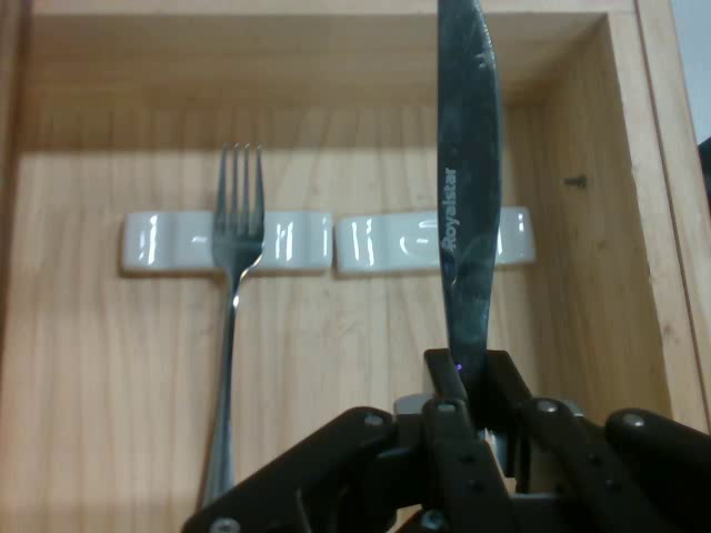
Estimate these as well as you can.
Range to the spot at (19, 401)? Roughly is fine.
0.35 meters
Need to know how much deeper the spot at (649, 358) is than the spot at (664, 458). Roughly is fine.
0.18 meters
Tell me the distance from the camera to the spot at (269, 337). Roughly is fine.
0.37 meters
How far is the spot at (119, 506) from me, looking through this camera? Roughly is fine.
0.34 meters
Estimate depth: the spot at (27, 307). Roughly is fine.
0.36 meters
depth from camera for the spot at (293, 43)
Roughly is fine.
0.34 meters
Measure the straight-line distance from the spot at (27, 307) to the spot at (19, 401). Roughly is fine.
0.05 meters
